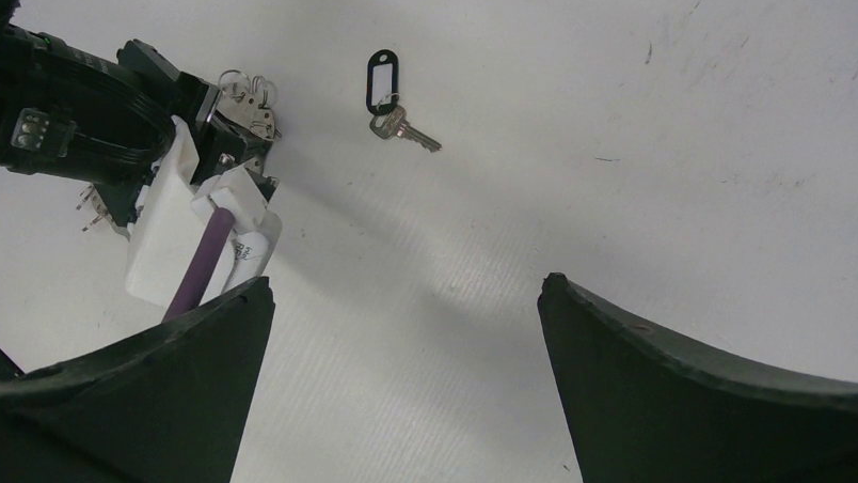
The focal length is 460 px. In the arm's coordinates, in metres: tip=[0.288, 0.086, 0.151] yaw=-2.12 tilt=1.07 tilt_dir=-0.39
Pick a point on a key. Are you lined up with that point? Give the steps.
Key: at (391, 126)
Where the gripper would land if lowered vertically: (470, 297)
Offset right in the image ≈ -0.051 m
Offset up in the image ≈ 0.113 m
Image right, in the arm's axes = (cos(yaw), sin(yaw)) = (cos(-2.12), sin(-2.12)) = (-0.522, -0.853)
Image up, in the arm's axes = (-sin(yaw), cos(yaw)) = (0.853, -0.522)
Move = offset right · image right + offset up · image up = -0.051 · (-0.522, -0.853) + 0.113 · (0.853, -0.522) = (0.123, -0.015) m
Goal = tip + move = (0.288, 0.086) + (0.123, -0.015) = (0.411, 0.071) m
Distance to move = √(0.123² + (-0.015)²) = 0.124 m
Lined up (within 0.02 m)? 0.124 ≥ 0.02, so no
